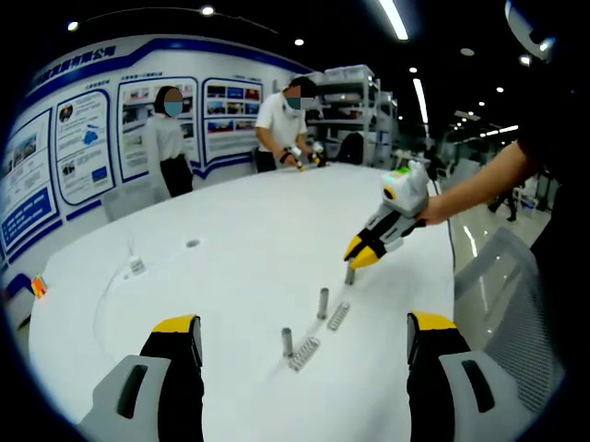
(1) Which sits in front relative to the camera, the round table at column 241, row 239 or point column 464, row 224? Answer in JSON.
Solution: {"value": "round table at column 241, row 239"}
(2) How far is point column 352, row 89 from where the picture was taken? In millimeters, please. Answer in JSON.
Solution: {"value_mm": 2114}
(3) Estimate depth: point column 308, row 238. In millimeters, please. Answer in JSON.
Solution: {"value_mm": 491}
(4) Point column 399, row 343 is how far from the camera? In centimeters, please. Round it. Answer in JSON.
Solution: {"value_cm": 22}
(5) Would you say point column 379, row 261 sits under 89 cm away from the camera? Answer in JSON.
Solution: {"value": true}
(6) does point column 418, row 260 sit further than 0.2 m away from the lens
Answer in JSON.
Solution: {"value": true}
